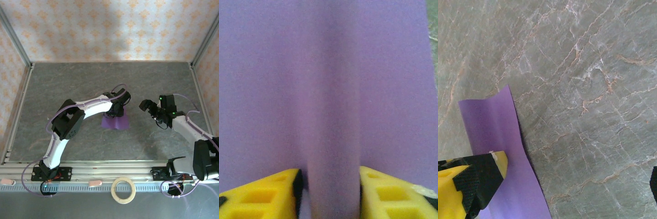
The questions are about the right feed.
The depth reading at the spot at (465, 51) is thirteen inches.
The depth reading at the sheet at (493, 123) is eleven inches.
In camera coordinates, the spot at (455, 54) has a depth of fourteen inches.
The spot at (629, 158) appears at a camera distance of six inches.
